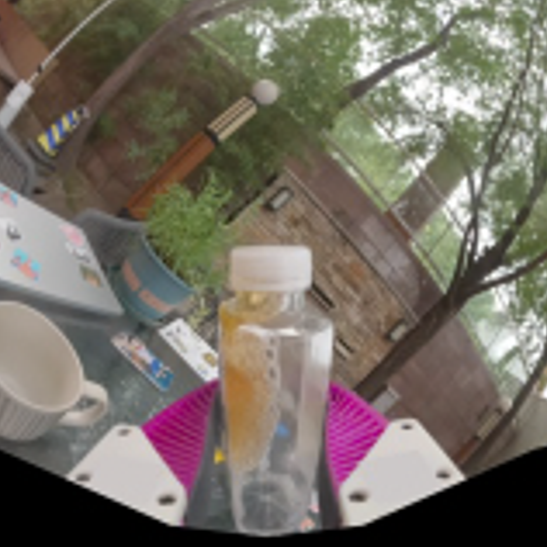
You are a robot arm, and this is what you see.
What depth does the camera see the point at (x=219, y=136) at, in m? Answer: Roughly 2.440 m from the viewpoint.
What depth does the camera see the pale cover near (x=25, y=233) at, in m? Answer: Roughly 0.336 m from the viewpoint.
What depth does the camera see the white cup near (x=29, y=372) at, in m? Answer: Roughly 0.183 m from the viewpoint.
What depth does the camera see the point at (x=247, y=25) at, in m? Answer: Roughly 2.486 m from the viewpoint.
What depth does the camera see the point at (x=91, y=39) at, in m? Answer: Roughly 2.056 m from the viewpoint.
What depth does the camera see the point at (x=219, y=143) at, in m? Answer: Roughly 2.482 m from the viewpoint.
